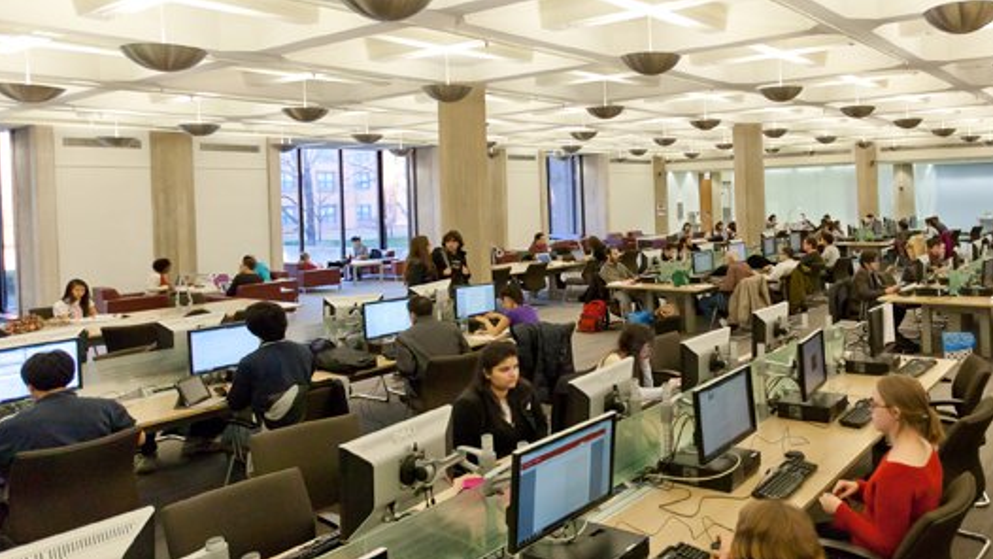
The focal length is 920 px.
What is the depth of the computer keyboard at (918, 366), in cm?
618.8
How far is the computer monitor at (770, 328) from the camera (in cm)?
591.4
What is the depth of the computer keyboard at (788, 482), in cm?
387.9
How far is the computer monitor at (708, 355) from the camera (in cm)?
488.3
